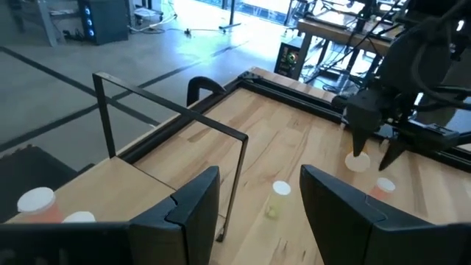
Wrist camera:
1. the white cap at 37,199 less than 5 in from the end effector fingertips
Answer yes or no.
No
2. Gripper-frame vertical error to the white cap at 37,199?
3.0 in down
